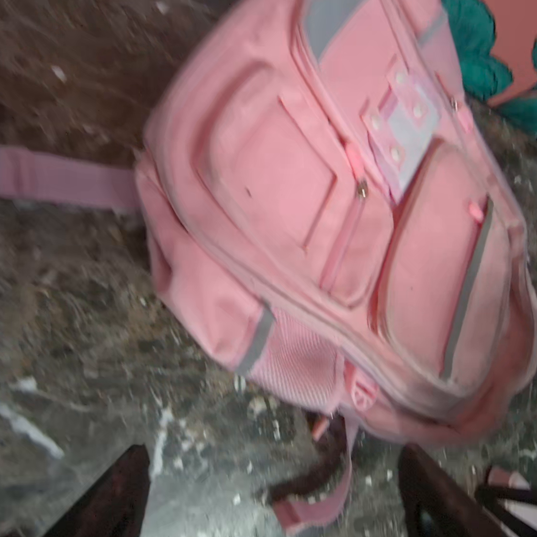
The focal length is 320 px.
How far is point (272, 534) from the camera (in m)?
0.24
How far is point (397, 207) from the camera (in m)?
0.29
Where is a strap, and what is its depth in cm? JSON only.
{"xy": [32, 176], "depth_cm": 18.6}
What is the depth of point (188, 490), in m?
0.21
